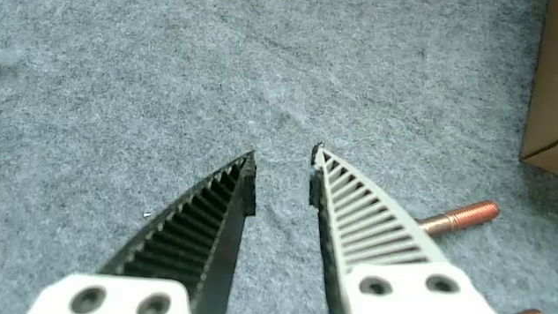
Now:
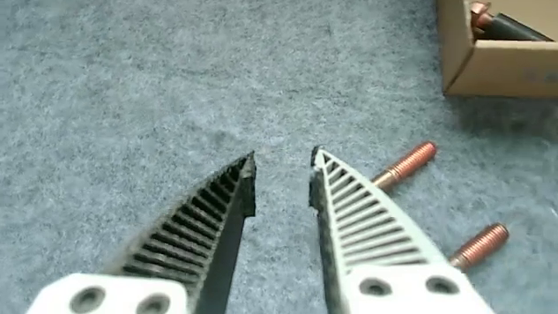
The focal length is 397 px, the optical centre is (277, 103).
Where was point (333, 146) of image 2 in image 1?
[394, 171]
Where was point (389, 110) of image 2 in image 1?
[460, 155]
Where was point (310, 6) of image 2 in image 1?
[411, 22]
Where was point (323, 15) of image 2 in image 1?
[421, 35]
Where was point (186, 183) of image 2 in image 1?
[238, 150]
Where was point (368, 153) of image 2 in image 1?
[428, 190]
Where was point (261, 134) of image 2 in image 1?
[326, 131]
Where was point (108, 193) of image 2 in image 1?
[157, 133]
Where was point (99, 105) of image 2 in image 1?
[172, 40]
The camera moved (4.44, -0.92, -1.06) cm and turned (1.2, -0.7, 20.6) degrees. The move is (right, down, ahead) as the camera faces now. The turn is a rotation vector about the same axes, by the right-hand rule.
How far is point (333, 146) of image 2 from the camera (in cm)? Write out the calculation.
Same point in image 1: (394, 171)
Lens distortion: small
Without the rotation = (394, 171) rotated by (-1.2, 0.7, -20.6) degrees = (418, 133)
Shift in x = 418 - 333 = 85 px
Pixels from centre = 418 - 277 = 141 px
Depth = (focal length * move right - pixels from centre * move ahead) / shift = (397 * 4.44 - 141 * (-1.06)) / 85 = (1762.68 - (-149.46)) / 85 = 1912.14 / 85 = 22.5 cm
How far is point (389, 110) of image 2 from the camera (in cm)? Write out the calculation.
Same point in image 1: (460, 155)
Lens distortion: small
Without the rotation = (460, 155) rotated by (-1.2, 0.7, -20.6) degrees = (474, 94)
Shift in x = 474 - 389 = 85 px
Pixels from centre = 474 - 277 = 197 px
Depth = (focal length * move right - pixels from centre * move ahead) / shift = (397 * 4.44 - 197 * (-1.06)) / 85 = (1762.68 - (-208.82)) / 85 = 1971.5 / 85 = 23.2 cm
